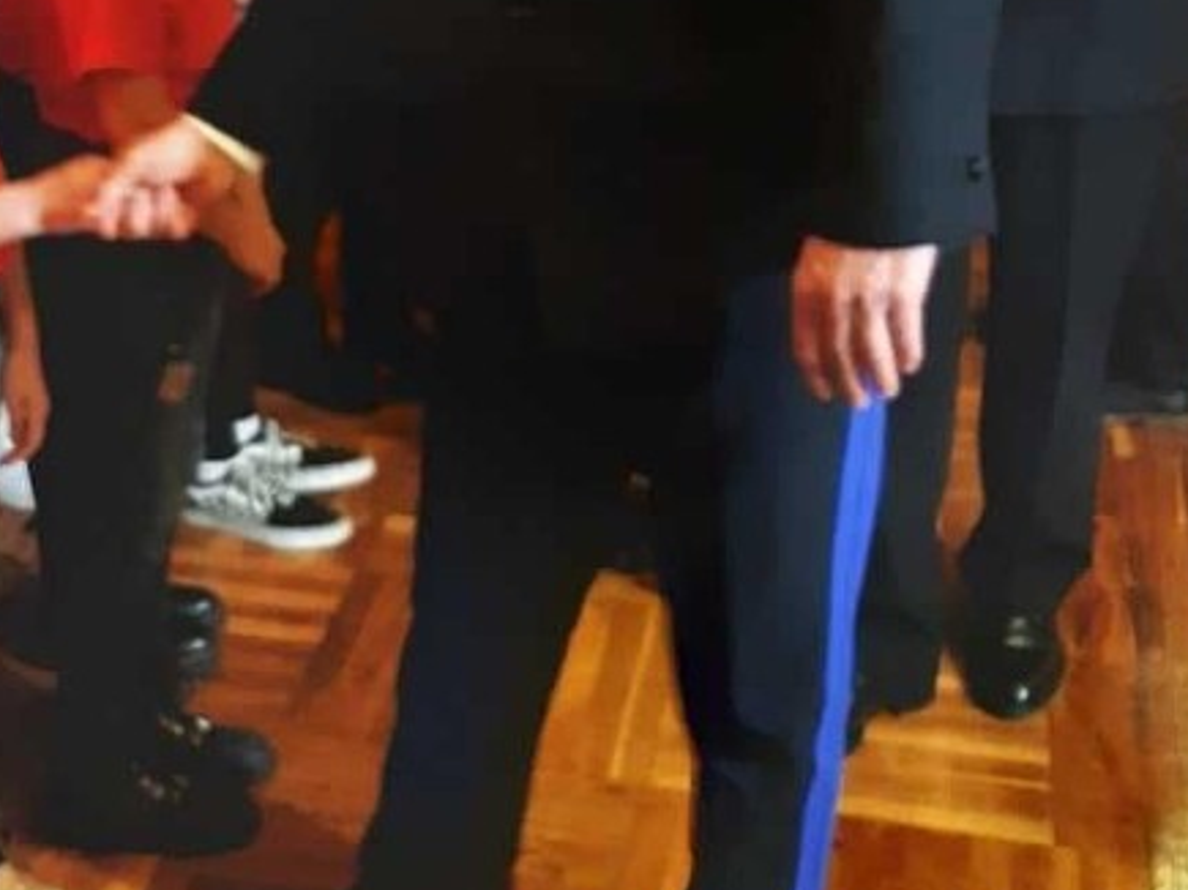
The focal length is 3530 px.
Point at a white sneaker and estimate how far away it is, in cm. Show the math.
Pixel: (290, 460)
Opposite edges: (203, 460), (375, 470)
Span in pixels = √((375 - 203)² + (470 - 460)²) = 172 px
Physical span ≈ 21.2 cm
Distance = focal length · physical span / span in pixels = 3530 · 21.2 / 172 = 435.1 cm
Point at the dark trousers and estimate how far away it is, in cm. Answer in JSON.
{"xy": [725, 621], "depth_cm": 293.8}
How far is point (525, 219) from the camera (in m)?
2.958
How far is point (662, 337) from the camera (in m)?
2.919
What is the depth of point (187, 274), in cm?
346.0
